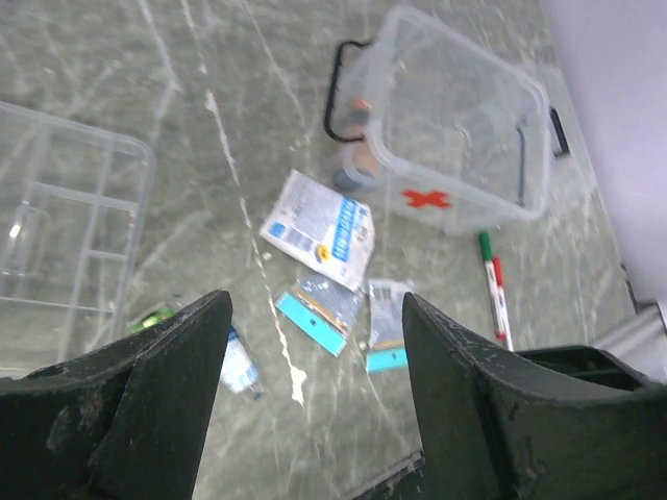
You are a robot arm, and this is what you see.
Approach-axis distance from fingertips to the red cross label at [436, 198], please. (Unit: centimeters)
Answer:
Approx. 23.3 cm.
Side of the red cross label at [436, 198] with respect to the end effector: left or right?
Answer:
Going by the photo, right.
